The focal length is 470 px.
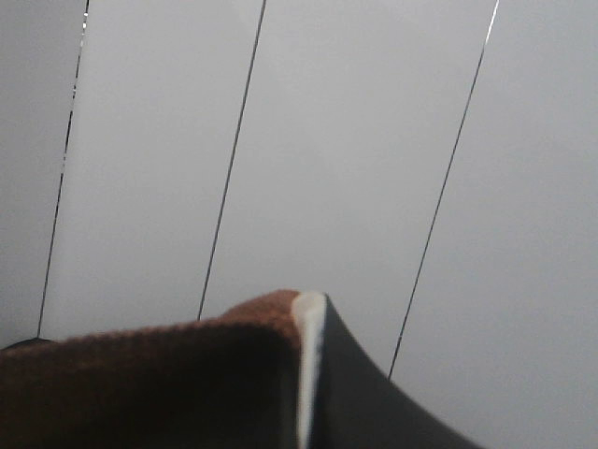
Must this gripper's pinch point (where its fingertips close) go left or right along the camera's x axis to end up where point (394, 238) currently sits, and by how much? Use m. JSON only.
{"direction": "right", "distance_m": 0.169}

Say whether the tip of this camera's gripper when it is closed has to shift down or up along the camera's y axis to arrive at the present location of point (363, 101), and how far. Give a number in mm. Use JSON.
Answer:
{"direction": "up", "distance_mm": 221}

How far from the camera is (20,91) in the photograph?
0.894 metres

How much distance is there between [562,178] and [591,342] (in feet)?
0.893

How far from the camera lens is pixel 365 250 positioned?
839 mm

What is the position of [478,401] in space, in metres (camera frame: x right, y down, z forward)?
(0.312, 0.336, 0.820)

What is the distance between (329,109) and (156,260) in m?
0.462

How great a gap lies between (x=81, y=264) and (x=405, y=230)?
680 mm

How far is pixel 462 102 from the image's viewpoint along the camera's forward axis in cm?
79.6

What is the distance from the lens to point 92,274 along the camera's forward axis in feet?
3.285

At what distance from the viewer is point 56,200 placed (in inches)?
38.59

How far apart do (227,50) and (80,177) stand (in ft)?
1.307

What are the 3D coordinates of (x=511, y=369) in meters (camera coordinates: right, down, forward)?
(0.360, 0.272, 0.800)

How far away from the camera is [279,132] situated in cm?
86.7

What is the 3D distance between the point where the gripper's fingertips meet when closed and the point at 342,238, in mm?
734

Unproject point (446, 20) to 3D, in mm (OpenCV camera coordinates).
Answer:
(246, -316, 791)

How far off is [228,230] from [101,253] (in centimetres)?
29.4

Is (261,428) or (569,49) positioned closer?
(261,428)

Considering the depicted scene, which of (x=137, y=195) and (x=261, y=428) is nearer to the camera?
(x=261, y=428)

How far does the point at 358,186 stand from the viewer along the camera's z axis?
0.840 m

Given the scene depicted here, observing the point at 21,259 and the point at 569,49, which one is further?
the point at 21,259

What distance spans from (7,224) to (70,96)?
0.290 meters

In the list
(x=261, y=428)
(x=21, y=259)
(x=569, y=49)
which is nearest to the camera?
(x=261, y=428)

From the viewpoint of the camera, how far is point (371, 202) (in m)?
0.837

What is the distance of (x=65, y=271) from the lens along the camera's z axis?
101.4cm

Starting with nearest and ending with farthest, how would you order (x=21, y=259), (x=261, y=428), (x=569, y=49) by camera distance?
(x=261, y=428)
(x=569, y=49)
(x=21, y=259)

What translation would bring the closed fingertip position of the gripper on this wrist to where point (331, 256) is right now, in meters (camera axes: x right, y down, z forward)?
(0.058, 0.058, 0.735)
